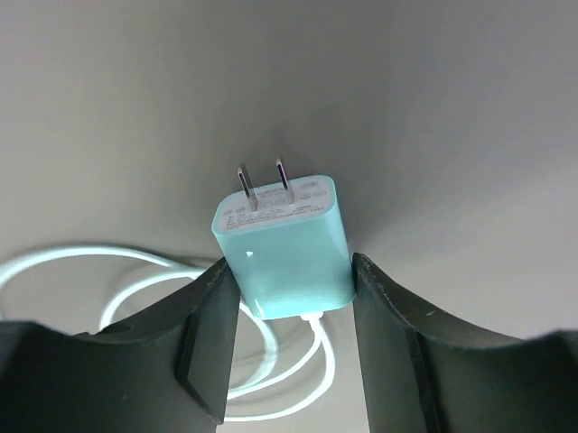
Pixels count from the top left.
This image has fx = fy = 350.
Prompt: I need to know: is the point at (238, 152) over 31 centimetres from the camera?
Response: Nope

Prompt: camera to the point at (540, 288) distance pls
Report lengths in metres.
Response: Maybe 0.18 metres.

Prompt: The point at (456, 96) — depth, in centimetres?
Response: Maybe 12 centimetres.

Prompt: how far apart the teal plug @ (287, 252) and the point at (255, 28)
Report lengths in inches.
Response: Somewhere around 3 inches.

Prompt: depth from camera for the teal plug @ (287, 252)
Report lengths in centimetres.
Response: The teal plug @ (287, 252) sits about 11 centimetres away.

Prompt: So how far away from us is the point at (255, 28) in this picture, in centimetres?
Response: Depth: 10 centimetres.

